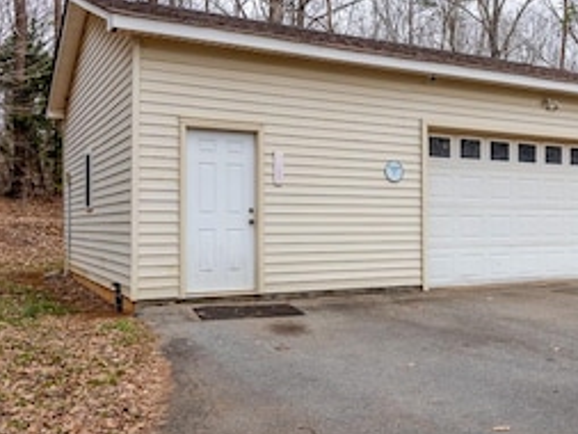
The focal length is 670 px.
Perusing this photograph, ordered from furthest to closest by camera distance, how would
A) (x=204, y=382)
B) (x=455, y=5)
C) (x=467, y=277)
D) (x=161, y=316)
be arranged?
1. (x=455, y=5)
2. (x=467, y=277)
3. (x=161, y=316)
4. (x=204, y=382)

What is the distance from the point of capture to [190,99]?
802cm

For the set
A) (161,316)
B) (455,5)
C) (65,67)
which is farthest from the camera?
(455,5)

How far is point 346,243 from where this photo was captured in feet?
28.1

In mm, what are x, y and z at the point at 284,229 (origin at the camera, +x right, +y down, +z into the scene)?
(6, 153, 8292)

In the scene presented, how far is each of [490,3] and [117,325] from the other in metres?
17.1

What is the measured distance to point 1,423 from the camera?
447 centimetres

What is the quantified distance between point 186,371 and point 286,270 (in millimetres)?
2985

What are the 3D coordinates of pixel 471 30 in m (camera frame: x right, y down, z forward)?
(6.13, -6.23, 21.54)

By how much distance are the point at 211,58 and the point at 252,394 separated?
452cm

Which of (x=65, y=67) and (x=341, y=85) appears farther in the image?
(x=65, y=67)

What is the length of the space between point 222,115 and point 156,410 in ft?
14.0

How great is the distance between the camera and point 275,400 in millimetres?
4647

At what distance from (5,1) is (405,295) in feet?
61.3

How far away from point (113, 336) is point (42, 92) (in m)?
14.7

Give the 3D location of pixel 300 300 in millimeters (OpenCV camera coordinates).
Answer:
(195, 1014, 8268)

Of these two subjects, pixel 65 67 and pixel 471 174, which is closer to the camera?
pixel 471 174

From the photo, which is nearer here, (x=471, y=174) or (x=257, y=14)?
(x=471, y=174)

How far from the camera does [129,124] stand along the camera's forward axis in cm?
797

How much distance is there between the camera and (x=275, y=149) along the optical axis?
27.1ft

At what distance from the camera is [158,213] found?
25.8 ft

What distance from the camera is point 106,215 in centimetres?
918

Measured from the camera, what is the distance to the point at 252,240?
27.0ft
